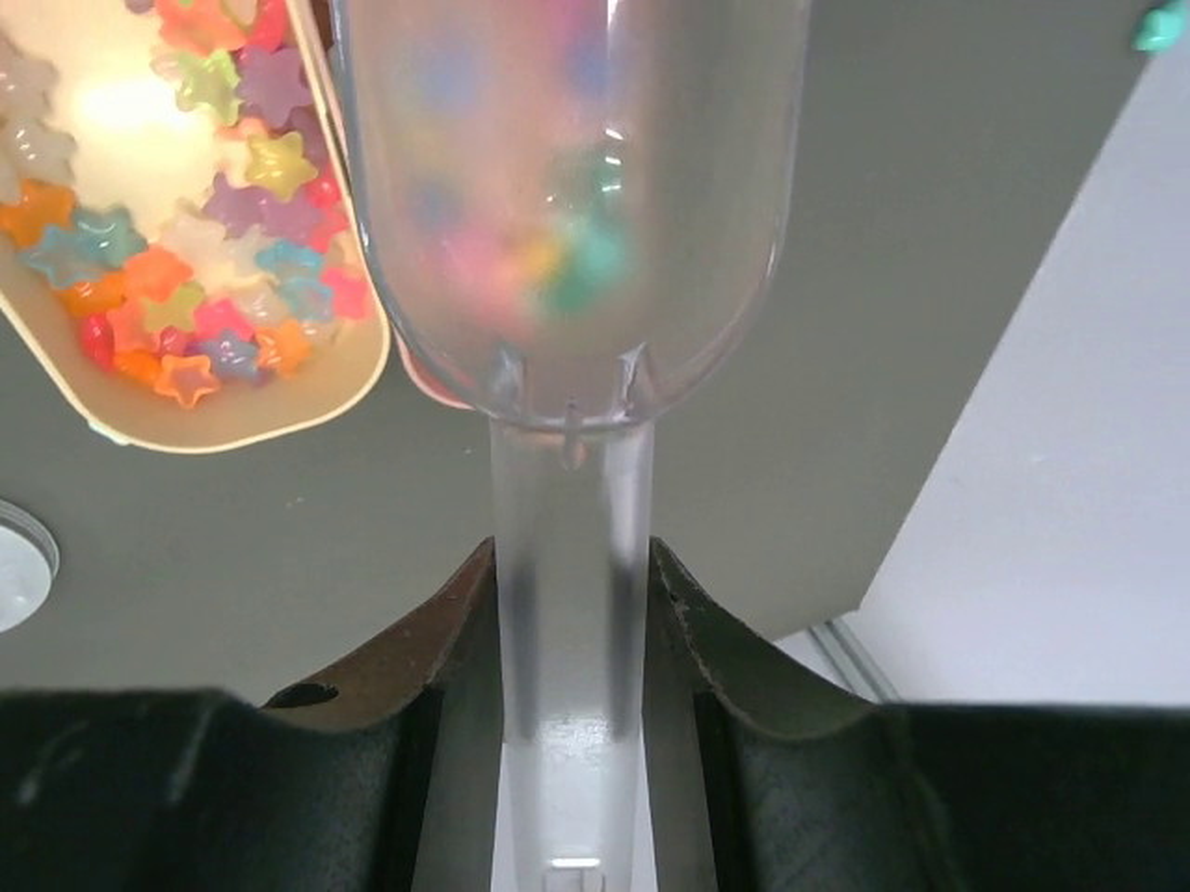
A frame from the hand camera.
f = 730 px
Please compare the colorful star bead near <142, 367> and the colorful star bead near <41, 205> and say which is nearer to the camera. the colorful star bead near <41, 205>
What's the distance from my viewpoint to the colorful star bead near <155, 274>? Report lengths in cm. ~24.3 centimetres
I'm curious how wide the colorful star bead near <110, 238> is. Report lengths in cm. ~1.7 centimetres
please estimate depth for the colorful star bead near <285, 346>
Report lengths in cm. ~27.4 centimetres
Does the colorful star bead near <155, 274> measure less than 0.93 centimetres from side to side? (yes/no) no
